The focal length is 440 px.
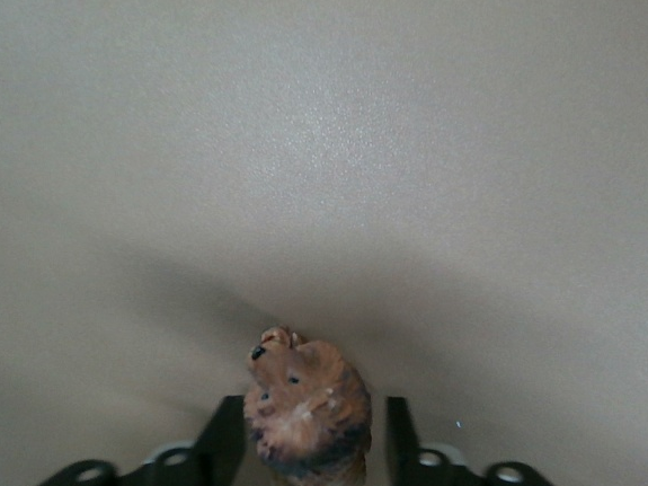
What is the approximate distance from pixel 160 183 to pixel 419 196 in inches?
3.94

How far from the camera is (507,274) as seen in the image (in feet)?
0.546

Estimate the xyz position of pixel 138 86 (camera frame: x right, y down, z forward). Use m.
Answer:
(-0.071, -0.060, 0.170)

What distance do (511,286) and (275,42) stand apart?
0.130m

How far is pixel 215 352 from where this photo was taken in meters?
0.174

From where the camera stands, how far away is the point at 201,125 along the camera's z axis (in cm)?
17.0

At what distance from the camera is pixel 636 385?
16.6cm

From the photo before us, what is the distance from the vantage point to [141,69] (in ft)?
0.556

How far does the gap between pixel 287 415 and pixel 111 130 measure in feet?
0.421

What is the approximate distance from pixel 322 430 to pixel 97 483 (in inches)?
2.17

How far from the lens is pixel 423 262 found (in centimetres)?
16.8

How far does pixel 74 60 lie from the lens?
0.171 meters

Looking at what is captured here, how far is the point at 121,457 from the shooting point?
179mm

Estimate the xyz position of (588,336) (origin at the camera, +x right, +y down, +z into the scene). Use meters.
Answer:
(0.104, 0.037, 0.166)

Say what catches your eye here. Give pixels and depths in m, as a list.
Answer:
- lion statue [309, 403]: 0.114 m
